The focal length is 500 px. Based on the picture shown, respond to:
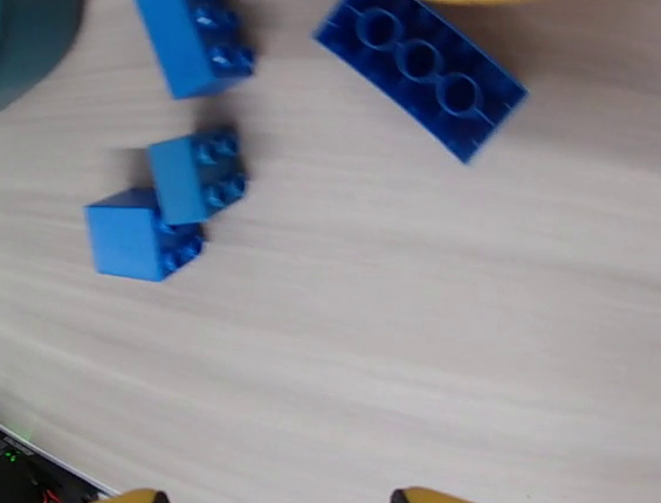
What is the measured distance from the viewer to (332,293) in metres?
0.203

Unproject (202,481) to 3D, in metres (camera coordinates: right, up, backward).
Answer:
(-0.078, -0.144, -0.279)

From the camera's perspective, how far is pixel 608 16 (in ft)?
0.432

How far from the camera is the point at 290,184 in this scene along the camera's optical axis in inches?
7.57

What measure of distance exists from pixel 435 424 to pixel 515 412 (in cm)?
3.7

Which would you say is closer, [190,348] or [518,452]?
[518,452]

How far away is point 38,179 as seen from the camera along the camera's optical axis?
0.238 m

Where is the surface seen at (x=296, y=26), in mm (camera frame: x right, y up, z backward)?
(-11, 83, -169)

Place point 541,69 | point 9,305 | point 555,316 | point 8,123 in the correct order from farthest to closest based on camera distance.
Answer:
point 9,305, point 8,123, point 555,316, point 541,69

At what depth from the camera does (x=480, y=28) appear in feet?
0.491

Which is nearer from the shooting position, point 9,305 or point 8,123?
point 8,123

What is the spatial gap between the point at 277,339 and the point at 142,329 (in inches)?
3.20

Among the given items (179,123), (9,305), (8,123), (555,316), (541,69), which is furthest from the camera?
(9,305)

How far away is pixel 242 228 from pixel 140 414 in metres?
0.152

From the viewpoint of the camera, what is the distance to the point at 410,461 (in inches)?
8.67

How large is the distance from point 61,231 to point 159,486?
0.187m

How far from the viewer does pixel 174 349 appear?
0.801 feet

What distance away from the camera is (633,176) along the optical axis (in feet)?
0.485

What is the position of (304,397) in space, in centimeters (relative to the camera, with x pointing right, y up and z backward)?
(-1.2, -6.8, -22.7)

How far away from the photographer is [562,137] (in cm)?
15.3

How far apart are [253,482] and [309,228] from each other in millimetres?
162

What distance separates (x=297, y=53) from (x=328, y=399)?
5.93 inches

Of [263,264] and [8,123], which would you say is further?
[8,123]
